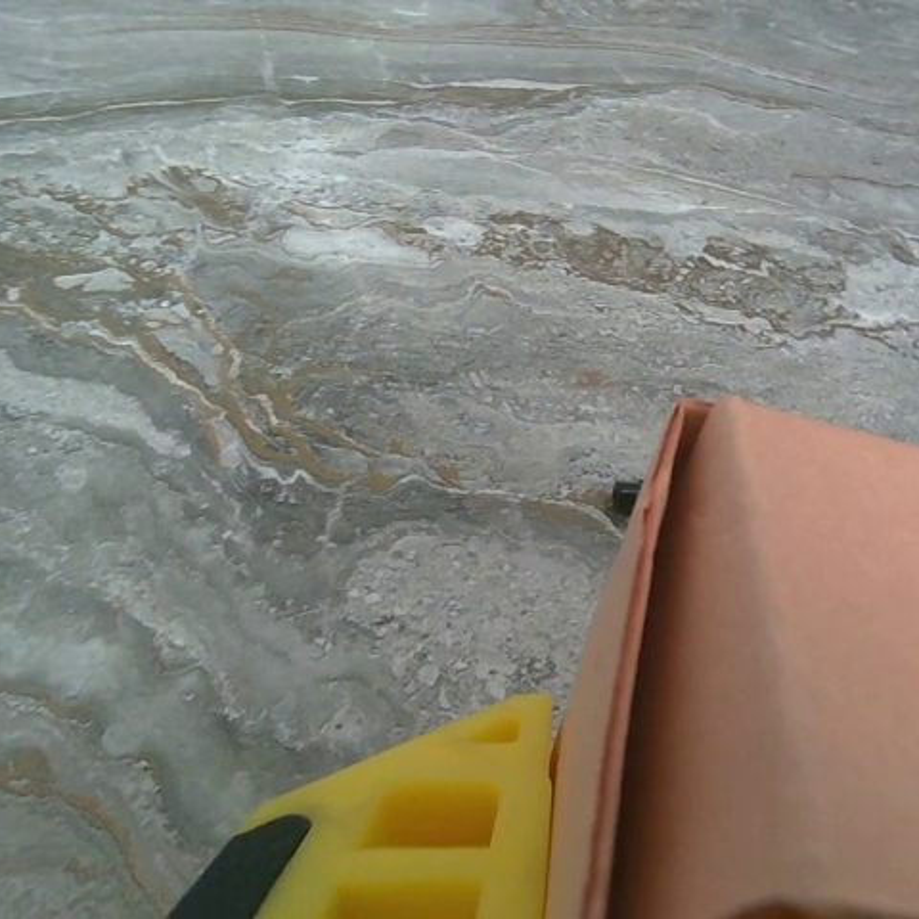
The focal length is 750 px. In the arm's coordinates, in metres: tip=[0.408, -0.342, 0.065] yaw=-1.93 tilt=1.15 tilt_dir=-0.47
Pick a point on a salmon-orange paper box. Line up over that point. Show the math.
Salmon-orange paper box: at (896, 671)
Going straight down, the gripper lands at: (571, 743)
Error right in the image ≈ 0.017 m
Error up in the image ≈ -0.008 m, ignoring height (the point only appears above the landing spot because of the viewpoint)
Image right, in the arm's axes = (cos(yaw), sin(yaw)) = (cos(-1.93), sin(-1.93)) = (-0.352, -0.936)
Image up, in the arm's axes = (-sin(yaw), cos(yaw)) = (0.936, -0.352)
Move = error right × image right + error up × image up = 0.017 × (-0.352, -0.936) + (-0.008) × (0.936, -0.352) = (-0.013, -0.013) m
Goal = tip + move = (0.408, -0.342) + (-0.013, -0.013) = (0.395, -0.355) m
Length of the move = √((-0.013)² + (-0.013)²) = 0.018 m
Lined up to begin with (within 0.02 m)? 0.018 < 0.02, so yes
